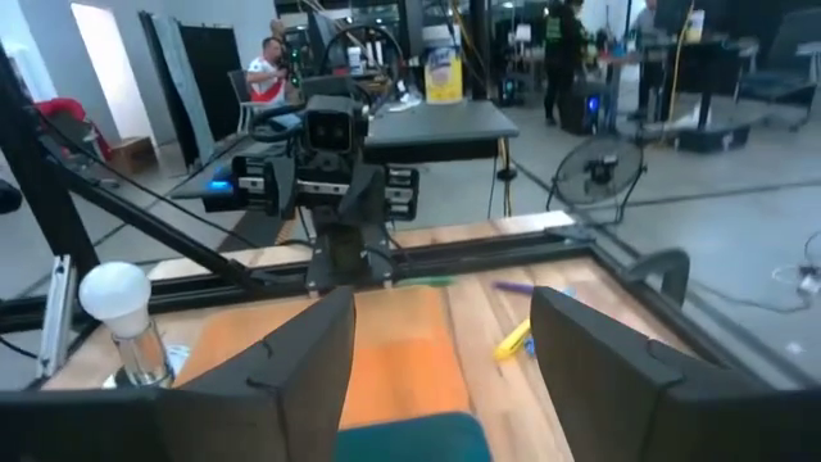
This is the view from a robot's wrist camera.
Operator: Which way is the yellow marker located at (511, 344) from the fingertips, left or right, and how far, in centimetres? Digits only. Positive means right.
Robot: 10.8
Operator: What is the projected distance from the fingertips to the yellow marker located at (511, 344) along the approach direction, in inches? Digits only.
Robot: 11.7
